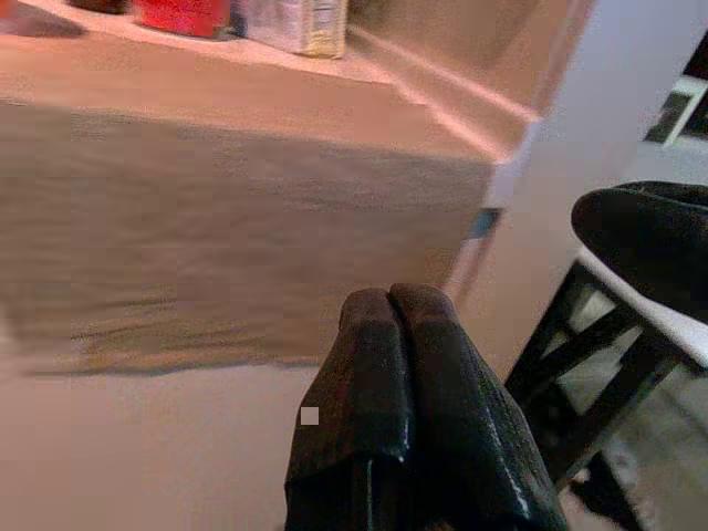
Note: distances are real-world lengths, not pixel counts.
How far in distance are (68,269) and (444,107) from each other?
0.947ft

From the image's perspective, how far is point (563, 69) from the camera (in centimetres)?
26.0

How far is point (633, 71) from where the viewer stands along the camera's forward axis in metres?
0.27

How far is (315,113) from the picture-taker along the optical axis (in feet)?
0.91

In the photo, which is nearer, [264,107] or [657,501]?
[264,107]

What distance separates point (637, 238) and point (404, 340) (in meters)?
0.09

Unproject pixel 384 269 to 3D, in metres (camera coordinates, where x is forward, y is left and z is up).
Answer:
(0.295, -0.018, -0.001)

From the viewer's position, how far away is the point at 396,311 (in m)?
0.09

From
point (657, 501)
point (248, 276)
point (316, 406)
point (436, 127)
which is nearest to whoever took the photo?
point (316, 406)

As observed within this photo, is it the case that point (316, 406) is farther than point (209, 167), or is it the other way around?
point (209, 167)

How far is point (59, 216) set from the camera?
0.719ft

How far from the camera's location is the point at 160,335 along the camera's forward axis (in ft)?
0.92

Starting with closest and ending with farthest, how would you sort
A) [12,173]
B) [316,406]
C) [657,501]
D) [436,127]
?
[316,406]
[12,173]
[436,127]
[657,501]

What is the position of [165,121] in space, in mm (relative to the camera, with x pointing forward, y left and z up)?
(208, 89, 68)

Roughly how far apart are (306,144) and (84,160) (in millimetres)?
105

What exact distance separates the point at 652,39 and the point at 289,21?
1.152 feet

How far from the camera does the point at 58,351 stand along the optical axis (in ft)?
0.89

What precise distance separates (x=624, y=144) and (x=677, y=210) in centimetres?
22.4

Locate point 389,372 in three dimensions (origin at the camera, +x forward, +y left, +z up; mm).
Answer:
(64, -5, -15)

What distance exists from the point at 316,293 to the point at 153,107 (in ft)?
0.46

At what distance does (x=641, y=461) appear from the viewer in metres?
0.98

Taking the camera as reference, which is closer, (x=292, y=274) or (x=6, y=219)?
(x=6, y=219)

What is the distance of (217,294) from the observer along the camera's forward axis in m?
0.27
